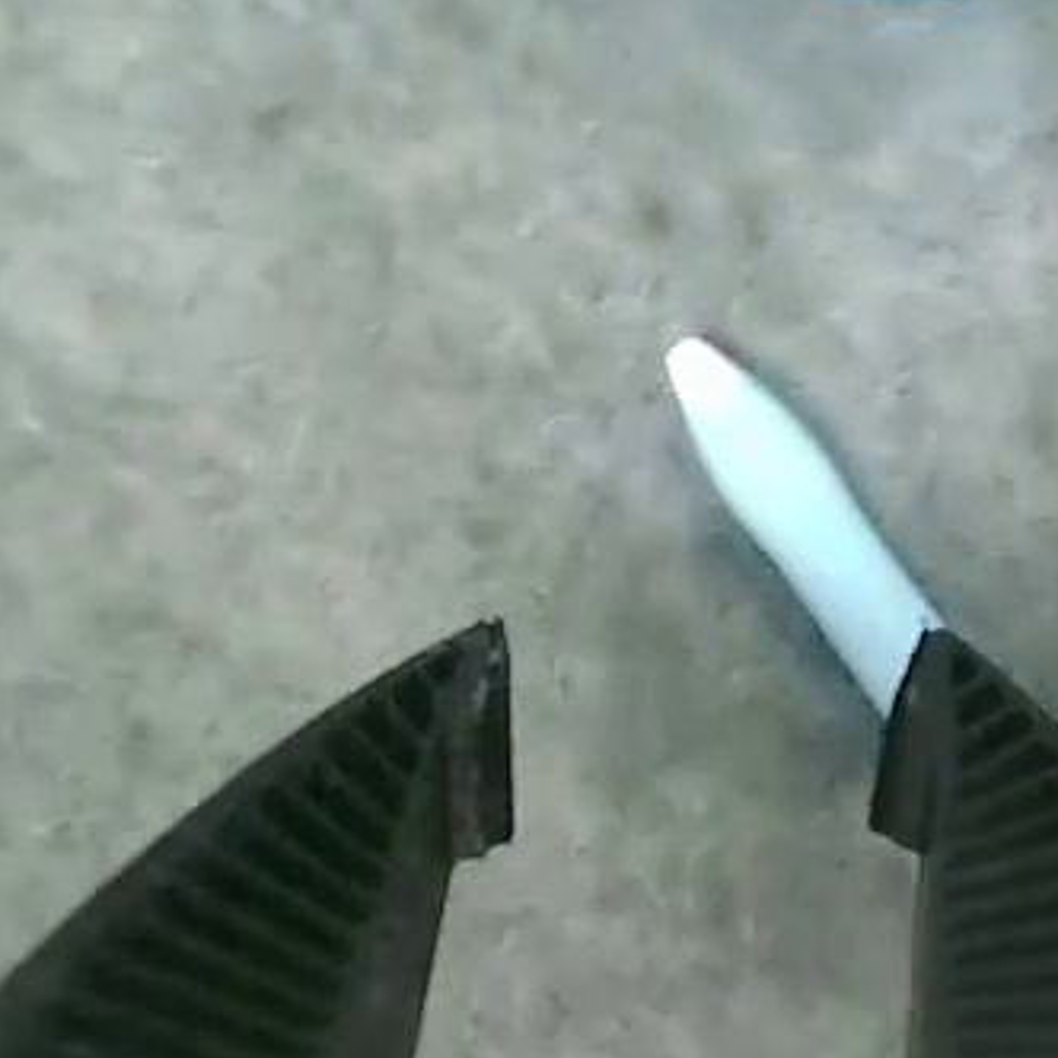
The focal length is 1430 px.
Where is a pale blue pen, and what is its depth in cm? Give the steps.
Location: (779, 482)
Edges: (759, 545), (843, 482)
Apparent span = sqrt((843 - 759)**2 + (545 - 482)**2) = 105 px
Real span ~ 1.1 cm
Distance = focal length * real span / apparent span = 1430 * 1.1 / 105 = 15.0 cm
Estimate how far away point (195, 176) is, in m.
0.136
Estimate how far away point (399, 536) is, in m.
0.152
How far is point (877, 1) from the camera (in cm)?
14.0
